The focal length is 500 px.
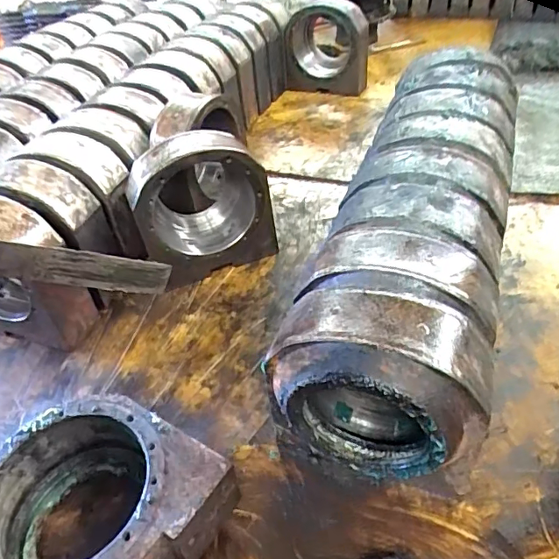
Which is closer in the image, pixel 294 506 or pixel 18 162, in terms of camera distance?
pixel 294 506

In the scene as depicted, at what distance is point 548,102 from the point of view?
1.264 m

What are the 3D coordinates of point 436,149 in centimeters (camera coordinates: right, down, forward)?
(21.8, -18.0, 69.4)

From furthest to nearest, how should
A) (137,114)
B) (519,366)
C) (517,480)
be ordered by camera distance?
(137,114) > (519,366) > (517,480)

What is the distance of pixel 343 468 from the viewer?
61.7 centimetres

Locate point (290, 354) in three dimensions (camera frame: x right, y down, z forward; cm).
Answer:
(1.1, 7.6, 50.7)

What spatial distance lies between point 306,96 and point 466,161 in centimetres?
84.6

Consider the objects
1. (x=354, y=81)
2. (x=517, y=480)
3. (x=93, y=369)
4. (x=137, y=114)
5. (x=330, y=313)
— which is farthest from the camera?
(x=354, y=81)

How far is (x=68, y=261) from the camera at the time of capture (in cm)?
49.8

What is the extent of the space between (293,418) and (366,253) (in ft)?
0.641

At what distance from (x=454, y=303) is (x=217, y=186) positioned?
68.3cm

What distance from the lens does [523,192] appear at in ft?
3.211

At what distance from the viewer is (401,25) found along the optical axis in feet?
5.894

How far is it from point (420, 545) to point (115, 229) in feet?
2.159

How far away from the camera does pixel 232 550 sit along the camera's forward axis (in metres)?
0.575

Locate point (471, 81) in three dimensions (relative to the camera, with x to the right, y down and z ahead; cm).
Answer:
(31.5, -32.6, 82.3)

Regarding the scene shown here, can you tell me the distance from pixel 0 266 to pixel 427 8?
1920 mm

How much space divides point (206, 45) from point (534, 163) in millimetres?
787

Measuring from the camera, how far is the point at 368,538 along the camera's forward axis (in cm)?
55.8

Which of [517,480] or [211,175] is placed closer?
[517,480]

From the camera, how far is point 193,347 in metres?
0.804

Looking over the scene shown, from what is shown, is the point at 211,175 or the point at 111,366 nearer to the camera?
the point at 111,366

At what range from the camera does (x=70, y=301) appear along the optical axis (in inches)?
30.28
